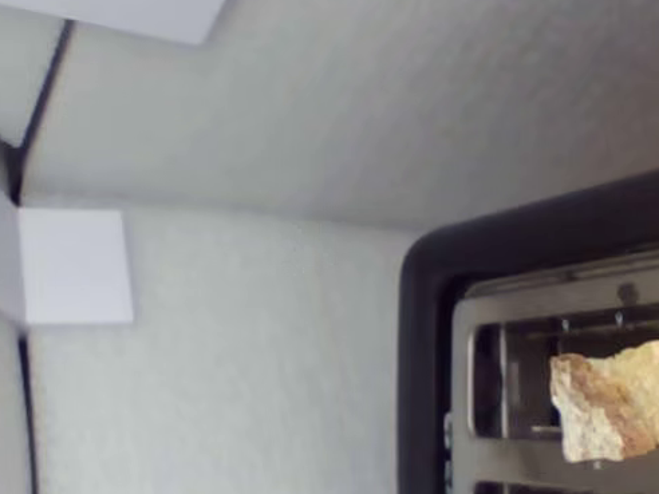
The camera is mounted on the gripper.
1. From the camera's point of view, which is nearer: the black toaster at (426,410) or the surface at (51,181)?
black toaster at (426,410)
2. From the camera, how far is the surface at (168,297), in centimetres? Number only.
63.6
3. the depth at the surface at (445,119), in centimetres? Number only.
62.7
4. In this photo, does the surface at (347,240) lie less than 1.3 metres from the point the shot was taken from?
yes
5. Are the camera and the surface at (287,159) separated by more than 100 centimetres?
no
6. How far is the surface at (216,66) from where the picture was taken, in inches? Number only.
21.9
